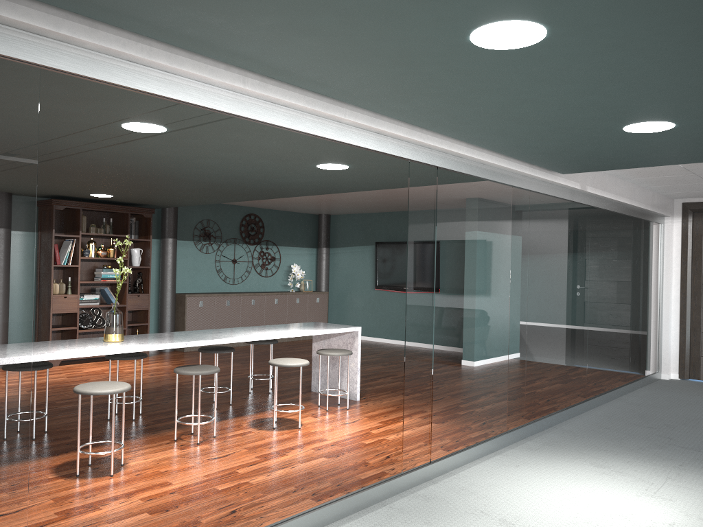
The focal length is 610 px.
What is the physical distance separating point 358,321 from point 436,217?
7186mm

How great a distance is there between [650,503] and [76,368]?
20.1 feet

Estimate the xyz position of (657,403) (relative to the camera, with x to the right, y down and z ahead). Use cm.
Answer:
(299, 137, 595)

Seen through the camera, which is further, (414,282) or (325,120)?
(414,282)

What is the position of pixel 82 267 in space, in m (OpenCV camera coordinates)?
(-3.48, 0.06, 7.89)

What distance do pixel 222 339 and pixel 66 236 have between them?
3.77m

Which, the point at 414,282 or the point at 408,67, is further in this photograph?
the point at 414,282

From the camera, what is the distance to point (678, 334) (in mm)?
7380

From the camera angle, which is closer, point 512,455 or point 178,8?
point 178,8

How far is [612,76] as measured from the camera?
2.39 metres

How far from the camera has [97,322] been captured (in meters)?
8.05

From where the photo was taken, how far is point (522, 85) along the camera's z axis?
99.8 inches

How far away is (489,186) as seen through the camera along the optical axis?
417 centimetres

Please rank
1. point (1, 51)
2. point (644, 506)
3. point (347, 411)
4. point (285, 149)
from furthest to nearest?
point (347, 411)
point (285, 149)
point (644, 506)
point (1, 51)

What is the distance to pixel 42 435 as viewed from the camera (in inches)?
172

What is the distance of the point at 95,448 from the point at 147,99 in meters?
2.47

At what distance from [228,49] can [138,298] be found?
21.0 ft

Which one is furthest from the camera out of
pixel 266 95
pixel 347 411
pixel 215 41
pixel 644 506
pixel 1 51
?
pixel 347 411

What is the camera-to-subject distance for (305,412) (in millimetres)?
5261

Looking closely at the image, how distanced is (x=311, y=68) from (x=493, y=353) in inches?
102

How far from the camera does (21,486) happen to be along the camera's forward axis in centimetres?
193

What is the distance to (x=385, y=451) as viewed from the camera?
164 inches

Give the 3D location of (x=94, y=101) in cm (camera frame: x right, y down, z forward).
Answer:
(-125, -79, 295)
